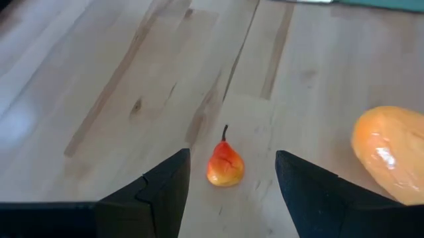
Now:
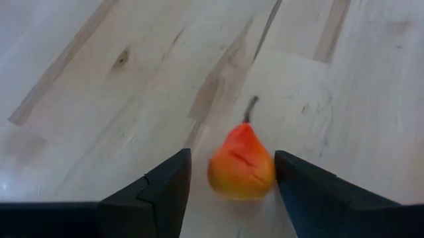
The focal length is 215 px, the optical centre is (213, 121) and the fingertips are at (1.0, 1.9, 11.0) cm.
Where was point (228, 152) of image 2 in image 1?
[218, 157]
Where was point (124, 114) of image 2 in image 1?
[142, 143]
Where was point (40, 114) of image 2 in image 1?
[84, 148]
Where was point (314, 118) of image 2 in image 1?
[262, 135]
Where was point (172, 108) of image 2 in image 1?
[174, 136]
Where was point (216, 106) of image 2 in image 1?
[201, 132]
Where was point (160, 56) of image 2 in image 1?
[163, 102]
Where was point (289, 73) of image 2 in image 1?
[246, 107]
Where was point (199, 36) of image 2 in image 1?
[187, 87]
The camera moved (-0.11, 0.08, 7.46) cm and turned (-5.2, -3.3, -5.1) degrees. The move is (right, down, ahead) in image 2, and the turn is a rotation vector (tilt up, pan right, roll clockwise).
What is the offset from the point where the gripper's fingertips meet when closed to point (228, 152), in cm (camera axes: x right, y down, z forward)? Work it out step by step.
Same point in image 1: (218, 157)
Lens distortion: small, but there's too little parallax to triangulate reliably
Depth ~ 10.0 cm
Right of the camera = (x - centre x) * depth / focal length = (228 - 213) * 10.0 / 215 = 0.7 cm
Down from the camera = (y - centre y) * depth / focal length = (152 - 121) * 10.0 / 215 = 1.4 cm
Offset = (right, down, depth) - fingertips = (0.7, 1.4, 10.0) - (1.0, 1.9, 11.0) = (-0.3, -0.5, -1.0) cm
Would closing now pinch that exact spot? yes
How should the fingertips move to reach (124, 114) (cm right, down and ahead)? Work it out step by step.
Same point in image 1: (142, 143)
Lens distortion: small
Without the rotation = (142, 143) rotated by (5.2, 3.3, 5.1) degrees = (155, 118)
Disparity in x = 155 - 124 = 31 px
Pixels from centre = 155 - 213 = -58 px
Depth = (focal length * move right - pixels from centre * move ahead) / disparity = (215 * (-0.11) - (-58) * 7.46) / 31 = (-23.65 - (-432.68)) / 31 = 409.03 / 31 = 13.2 cm
Right of the camera = (x - centre x) * depth / focal length = (124 - 213) * 13.2 / 215 = -5.5 cm
Down from the camera = (y - centre y) * depth / focal length = (114 - 121) * 13.2 / 215 = -0.4 cm
Offset = (right, down, depth) - fingertips = (-5.5, -0.4, 13.2) - (1.0, 1.9, 11.0) = (-6.5, -2.3, 2.2) cm
Would closing now pinch that exact spot? no
